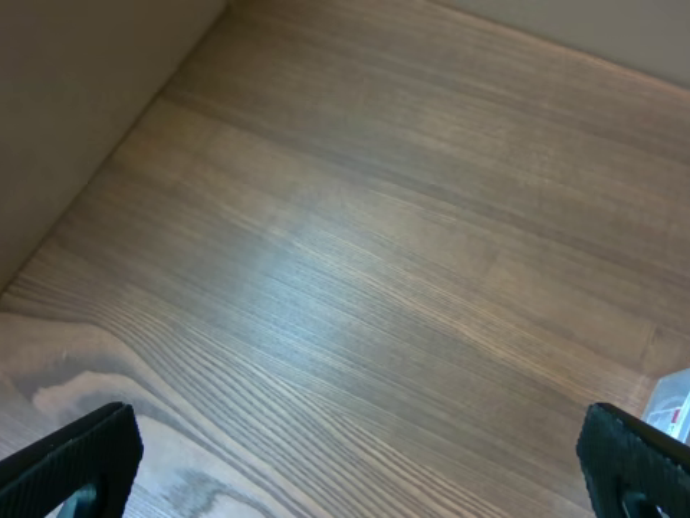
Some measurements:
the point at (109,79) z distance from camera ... 532 millimeters
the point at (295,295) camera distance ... 492 millimeters
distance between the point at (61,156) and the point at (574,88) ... 586 millimeters
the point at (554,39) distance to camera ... 556 millimeters
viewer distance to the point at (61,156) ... 522 millimeters
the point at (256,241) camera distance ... 519 millimeters
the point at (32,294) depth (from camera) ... 534 millimeters
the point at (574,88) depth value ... 531 millimeters
